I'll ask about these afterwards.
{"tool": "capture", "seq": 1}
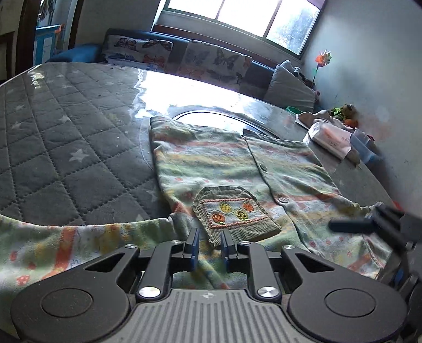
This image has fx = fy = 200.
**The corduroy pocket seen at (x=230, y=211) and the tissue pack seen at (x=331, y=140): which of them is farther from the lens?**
tissue pack

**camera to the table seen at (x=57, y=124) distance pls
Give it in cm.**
22.9

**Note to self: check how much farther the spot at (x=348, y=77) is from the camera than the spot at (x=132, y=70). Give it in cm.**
126.5

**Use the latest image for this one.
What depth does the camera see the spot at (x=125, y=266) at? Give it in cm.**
7.1

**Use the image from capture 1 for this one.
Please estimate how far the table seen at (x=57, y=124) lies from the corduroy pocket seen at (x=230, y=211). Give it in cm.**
26.8

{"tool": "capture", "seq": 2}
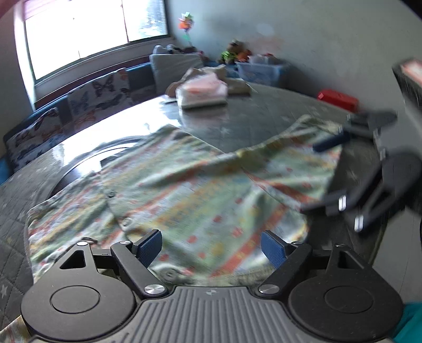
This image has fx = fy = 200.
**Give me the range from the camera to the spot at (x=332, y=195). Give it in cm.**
14.8

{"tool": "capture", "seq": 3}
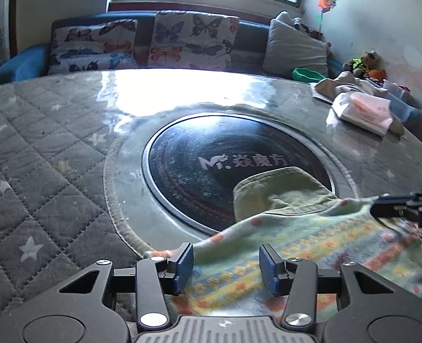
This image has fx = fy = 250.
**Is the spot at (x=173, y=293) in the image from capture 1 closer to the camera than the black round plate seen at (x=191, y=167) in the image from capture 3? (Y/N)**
Y.

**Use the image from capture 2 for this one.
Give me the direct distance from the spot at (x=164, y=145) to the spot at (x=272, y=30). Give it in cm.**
180.9

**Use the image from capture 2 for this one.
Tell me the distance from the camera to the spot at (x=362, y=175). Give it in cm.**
23.4

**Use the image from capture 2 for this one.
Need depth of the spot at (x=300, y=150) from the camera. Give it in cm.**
28.6

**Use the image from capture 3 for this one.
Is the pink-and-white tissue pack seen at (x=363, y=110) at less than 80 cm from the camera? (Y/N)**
Y.

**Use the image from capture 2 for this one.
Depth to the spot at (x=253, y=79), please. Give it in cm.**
153.6

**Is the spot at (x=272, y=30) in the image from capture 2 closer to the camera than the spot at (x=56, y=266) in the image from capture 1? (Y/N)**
N.

